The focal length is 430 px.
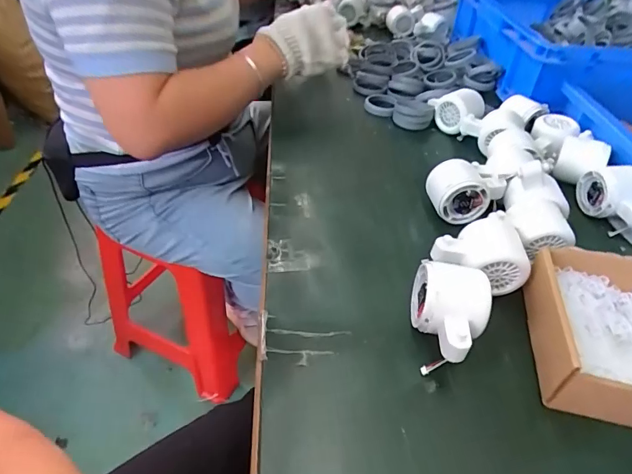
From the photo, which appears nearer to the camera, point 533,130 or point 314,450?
point 314,450

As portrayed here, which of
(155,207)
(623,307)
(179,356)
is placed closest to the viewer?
(623,307)

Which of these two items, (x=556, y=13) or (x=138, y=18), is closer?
(x=138, y=18)

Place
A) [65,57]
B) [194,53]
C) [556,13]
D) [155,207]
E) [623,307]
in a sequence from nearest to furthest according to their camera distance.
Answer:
[623,307] → [65,57] → [194,53] → [155,207] → [556,13]

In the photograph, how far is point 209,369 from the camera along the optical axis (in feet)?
3.495

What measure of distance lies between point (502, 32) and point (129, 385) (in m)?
1.159

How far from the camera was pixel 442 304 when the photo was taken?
0.330m

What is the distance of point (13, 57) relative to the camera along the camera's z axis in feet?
5.180

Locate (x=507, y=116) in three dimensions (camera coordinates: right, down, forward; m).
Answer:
(0.256, -0.161, 0.565)

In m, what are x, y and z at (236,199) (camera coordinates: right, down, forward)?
(-0.142, -0.067, 0.766)

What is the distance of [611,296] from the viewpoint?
14.95 inches

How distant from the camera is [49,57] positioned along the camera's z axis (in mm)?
580

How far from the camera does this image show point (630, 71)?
64.7 centimetres

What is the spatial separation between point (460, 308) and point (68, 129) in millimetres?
630

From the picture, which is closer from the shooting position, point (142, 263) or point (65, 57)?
point (65, 57)

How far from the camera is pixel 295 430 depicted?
29.6 centimetres

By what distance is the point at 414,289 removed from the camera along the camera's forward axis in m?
0.371

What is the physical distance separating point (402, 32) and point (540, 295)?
2.725 ft

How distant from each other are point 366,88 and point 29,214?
4.455 ft

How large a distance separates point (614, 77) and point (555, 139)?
200 mm

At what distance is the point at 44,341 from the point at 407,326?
1.173 meters

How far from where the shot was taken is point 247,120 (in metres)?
0.783

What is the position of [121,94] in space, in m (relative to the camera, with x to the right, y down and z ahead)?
(-0.226, -0.166, 0.504)
